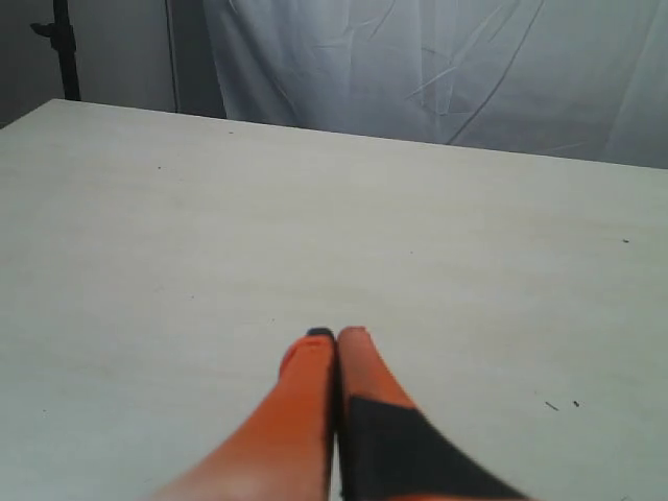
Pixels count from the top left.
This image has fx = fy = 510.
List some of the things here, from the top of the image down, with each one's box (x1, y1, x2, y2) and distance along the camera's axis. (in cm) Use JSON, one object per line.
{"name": "translucent plastic sheet", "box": [205, 0, 668, 167], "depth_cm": 75.5}
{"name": "black metal stand", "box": [30, 0, 81, 101], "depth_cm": 74.7}

